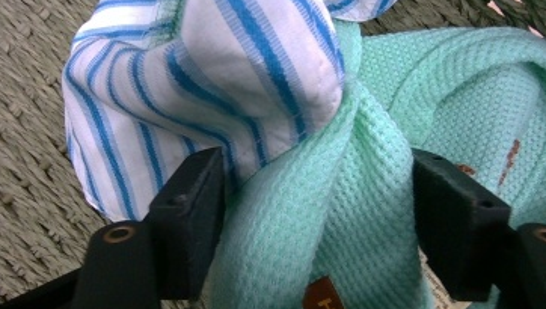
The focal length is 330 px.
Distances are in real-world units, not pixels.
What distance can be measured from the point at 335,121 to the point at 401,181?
0.024 metres

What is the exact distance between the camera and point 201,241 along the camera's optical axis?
0.074m

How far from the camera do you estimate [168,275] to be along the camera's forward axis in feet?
0.226

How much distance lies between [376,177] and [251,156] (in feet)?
0.109

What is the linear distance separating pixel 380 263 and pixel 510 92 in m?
0.078

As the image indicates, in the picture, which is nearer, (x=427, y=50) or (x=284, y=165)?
(x=284, y=165)

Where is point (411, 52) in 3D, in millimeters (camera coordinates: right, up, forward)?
(51, 38, 119)

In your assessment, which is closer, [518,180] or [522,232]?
[522,232]

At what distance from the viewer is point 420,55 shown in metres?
0.118

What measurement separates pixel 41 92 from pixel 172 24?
0.230ft

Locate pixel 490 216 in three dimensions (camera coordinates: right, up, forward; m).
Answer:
(0.043, -0.012, 0.063)

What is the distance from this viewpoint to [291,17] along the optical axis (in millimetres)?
80

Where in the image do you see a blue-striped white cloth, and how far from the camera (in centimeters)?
[213, 68], 8.4 centimeters

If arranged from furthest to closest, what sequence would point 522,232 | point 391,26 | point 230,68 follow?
point 391,26 → point 230,68 → point 522,232

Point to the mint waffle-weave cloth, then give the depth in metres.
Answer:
(341, 196), 0.093 metres

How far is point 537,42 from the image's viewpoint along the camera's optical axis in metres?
0.106

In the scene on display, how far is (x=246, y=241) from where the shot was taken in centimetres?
7.4

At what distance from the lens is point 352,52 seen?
0.115m

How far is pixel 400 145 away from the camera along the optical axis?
8.0 centimetres
